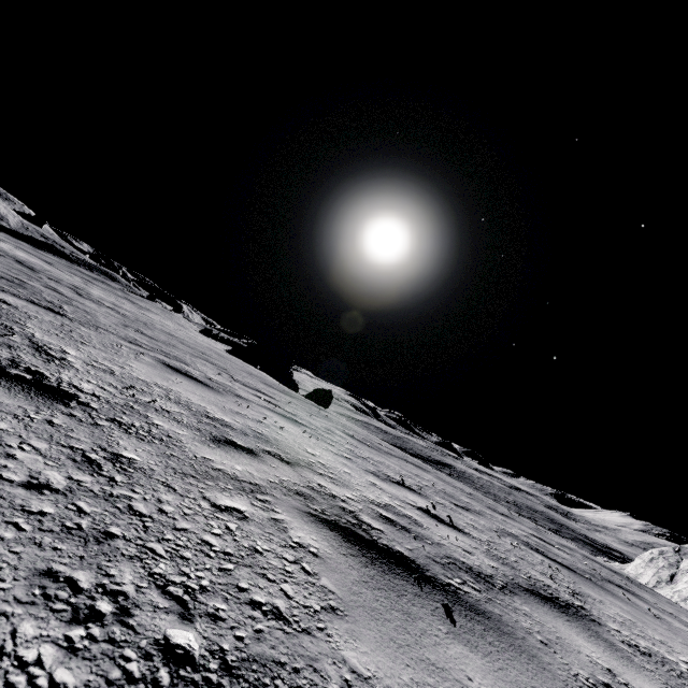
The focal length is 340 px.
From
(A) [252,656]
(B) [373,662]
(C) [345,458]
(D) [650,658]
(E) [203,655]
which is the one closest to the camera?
(E) [203,655]

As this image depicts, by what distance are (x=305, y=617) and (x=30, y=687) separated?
75 cm

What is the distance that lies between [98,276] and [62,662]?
202 feet

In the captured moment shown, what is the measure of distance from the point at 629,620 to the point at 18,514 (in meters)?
4.92

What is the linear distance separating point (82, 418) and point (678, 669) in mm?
4506

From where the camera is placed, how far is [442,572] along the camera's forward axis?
6.98 ft

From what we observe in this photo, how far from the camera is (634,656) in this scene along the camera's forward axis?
2369 millimetres

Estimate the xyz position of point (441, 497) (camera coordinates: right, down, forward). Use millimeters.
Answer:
(1522, 2397, 5383)

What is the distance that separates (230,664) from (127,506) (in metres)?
0.71

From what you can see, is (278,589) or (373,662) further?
(278,589)

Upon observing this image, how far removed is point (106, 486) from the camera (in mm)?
1369

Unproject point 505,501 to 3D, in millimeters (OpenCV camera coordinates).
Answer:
(27190, 26467, 57812)

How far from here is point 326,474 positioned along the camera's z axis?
10.4 ft

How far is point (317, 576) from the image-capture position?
144 centimetres

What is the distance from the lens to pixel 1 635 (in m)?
0.69

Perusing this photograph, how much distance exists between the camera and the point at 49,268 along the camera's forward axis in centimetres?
1978

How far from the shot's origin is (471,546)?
3.14 meters

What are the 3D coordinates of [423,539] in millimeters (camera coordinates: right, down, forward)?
(602, 1488, 2623)

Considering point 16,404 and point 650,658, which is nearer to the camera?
point 16,404

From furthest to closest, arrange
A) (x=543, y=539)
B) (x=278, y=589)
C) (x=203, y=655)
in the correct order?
(x=543, y=539) > (x=278, y=589) > (x=203, y=655)

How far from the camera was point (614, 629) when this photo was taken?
2.78m

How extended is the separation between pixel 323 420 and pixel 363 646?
7.10 meters

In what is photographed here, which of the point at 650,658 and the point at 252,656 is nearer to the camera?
the point at 252,656
